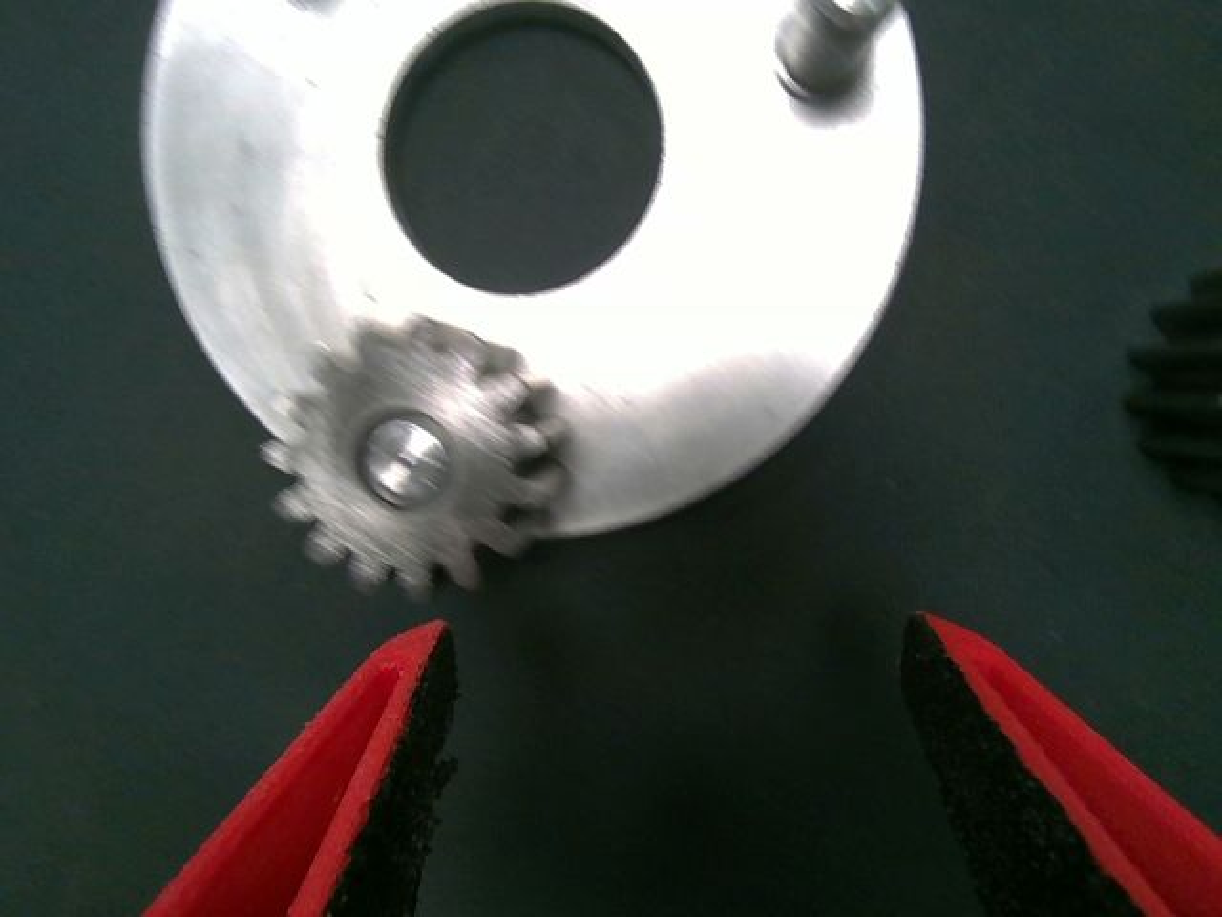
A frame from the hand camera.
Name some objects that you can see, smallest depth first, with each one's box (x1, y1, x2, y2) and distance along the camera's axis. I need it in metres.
- silver metal gear: [263, 319, 565, 598], 0.111 m
- silver metal ring plate: [143, 0, 922, 535], 0.127 m

